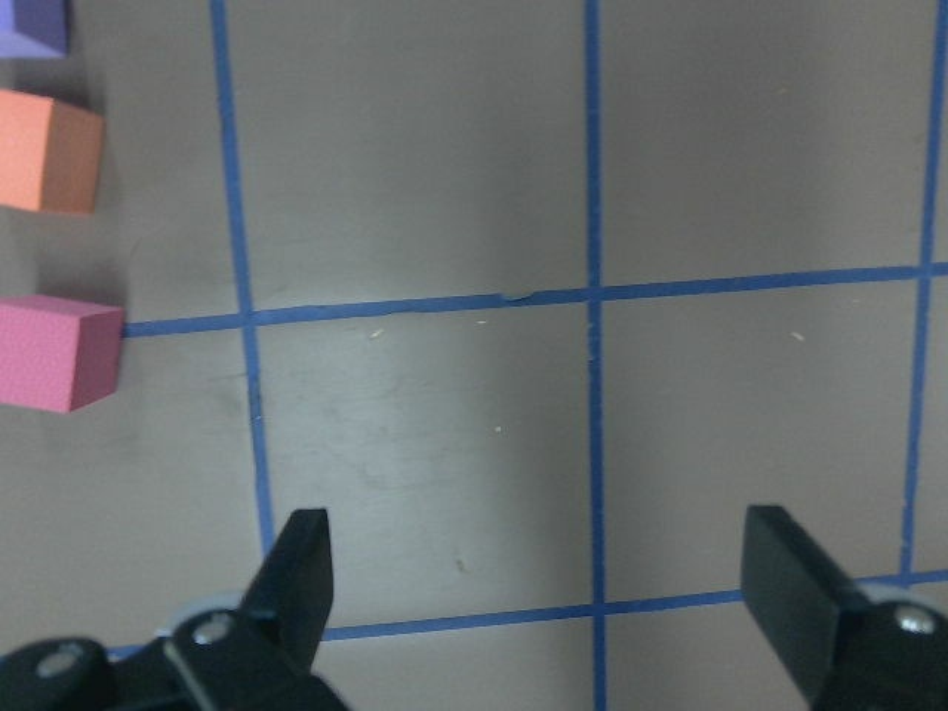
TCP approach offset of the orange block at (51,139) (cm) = 26.1
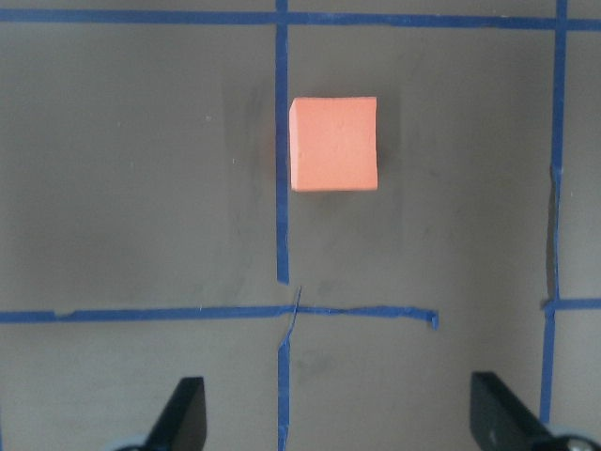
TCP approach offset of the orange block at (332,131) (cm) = 15.2
